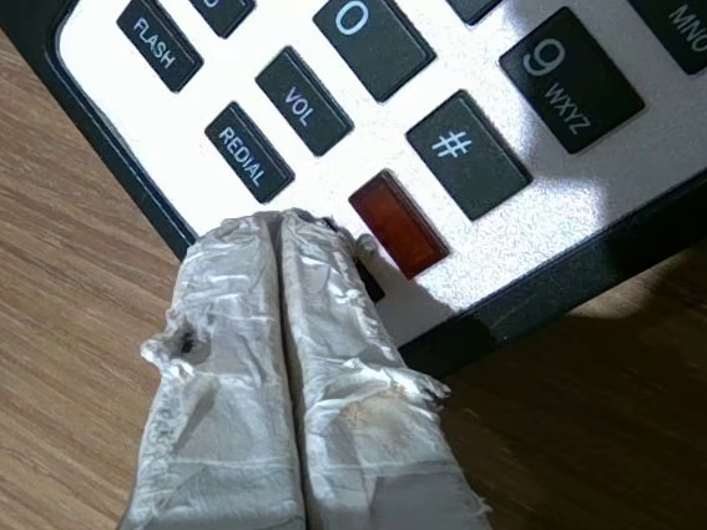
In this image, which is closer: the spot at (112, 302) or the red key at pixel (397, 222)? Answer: The red key at pixel (397, 222) sits closer.
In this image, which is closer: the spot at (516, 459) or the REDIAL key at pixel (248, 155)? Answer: The REDIAL key at pixel (248, 155) sits closer.
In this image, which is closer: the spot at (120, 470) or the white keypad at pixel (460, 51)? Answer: The white keypad at pixel (460, 51) sits closer.
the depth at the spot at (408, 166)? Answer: Depth: 11.4 cm.
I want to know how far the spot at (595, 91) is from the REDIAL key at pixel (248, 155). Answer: The distance is about 4.8 cm.
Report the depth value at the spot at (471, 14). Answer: That's 10.3 cm.
